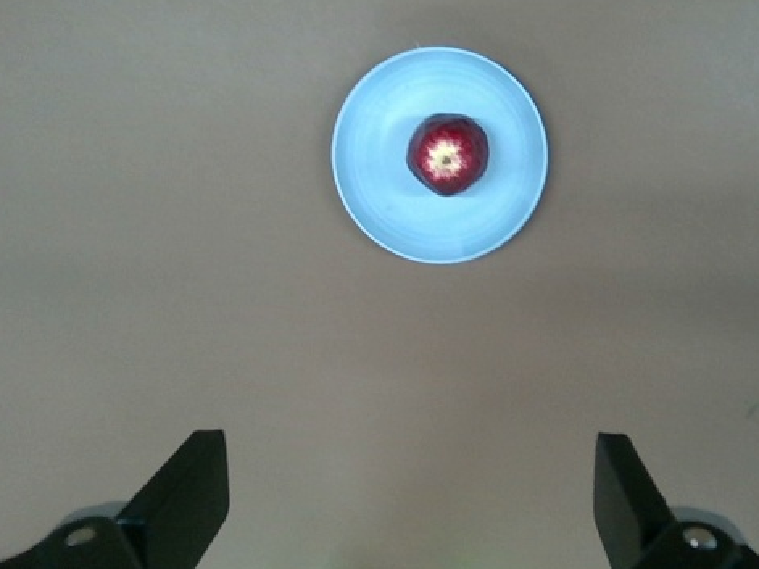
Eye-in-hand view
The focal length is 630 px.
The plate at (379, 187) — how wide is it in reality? 20.1 centimetres.
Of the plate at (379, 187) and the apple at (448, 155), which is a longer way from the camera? The plate.
